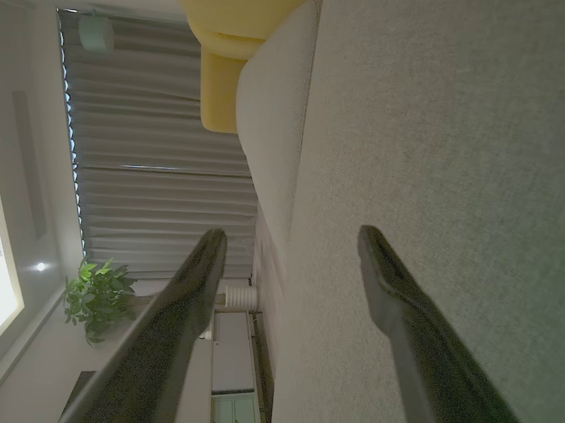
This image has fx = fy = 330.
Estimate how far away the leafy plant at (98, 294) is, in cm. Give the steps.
Actual size ≈ 77.6 cm
Endpoints: (98, 265), (98, 342)
Size in pixels = 342 − 265 = 77 px
Distance = focal length × actual size ÷ size in pixels = 330 × 77.6 ÷ 77 = 332.6 cm
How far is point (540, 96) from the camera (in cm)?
10.9
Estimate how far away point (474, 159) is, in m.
0.14
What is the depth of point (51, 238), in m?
3.75
